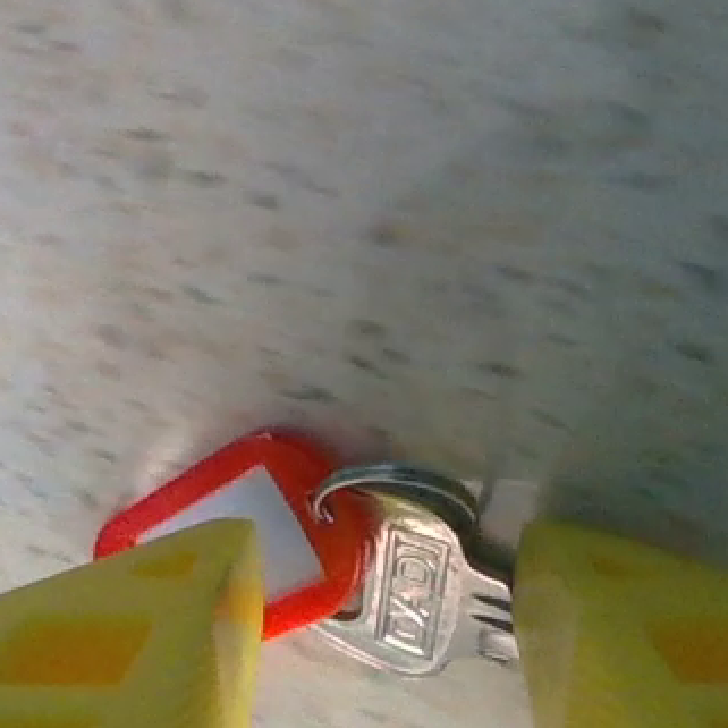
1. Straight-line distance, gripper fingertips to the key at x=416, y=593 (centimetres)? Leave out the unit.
1.0
